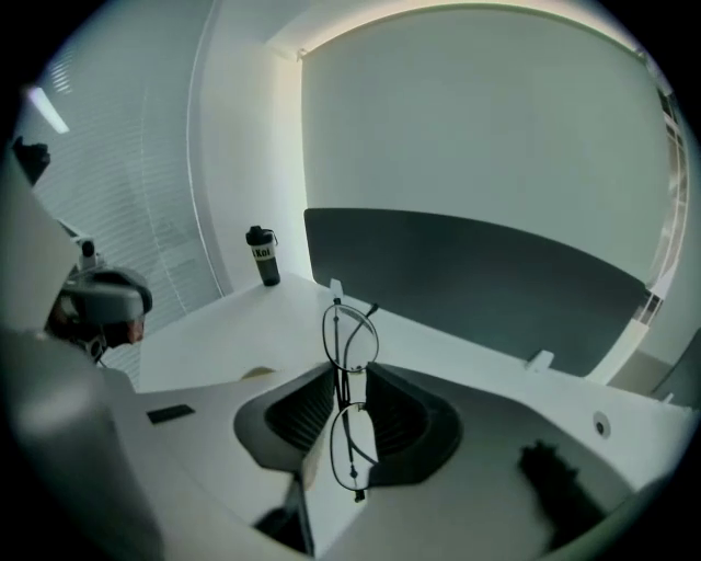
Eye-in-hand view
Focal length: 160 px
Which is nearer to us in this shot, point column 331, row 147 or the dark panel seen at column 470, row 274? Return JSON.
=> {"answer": "dark panel seen at column 470, row 274"}
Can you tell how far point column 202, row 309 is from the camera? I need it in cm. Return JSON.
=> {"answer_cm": 45.1}
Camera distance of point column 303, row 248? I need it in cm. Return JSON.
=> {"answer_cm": 73.7}
